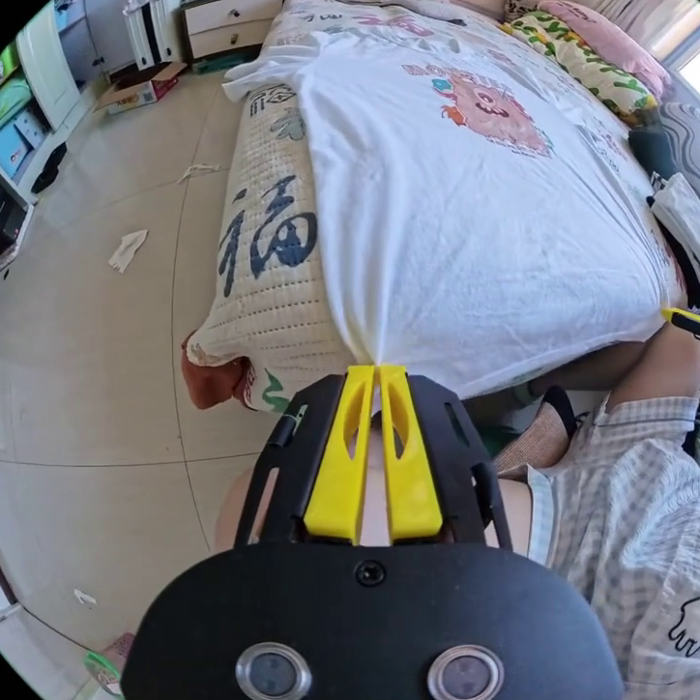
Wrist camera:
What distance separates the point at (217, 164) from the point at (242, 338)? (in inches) That's roughly 35 inches.
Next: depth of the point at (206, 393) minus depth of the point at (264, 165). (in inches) The point at (206, 393) sits 5 inches further back.
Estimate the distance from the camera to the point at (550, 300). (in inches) 8 inches.
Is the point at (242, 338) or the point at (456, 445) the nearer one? It's the point at (456, 445).
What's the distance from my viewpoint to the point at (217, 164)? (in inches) Maybe 28 inches.
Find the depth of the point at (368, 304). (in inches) Estimated at 6 inches.
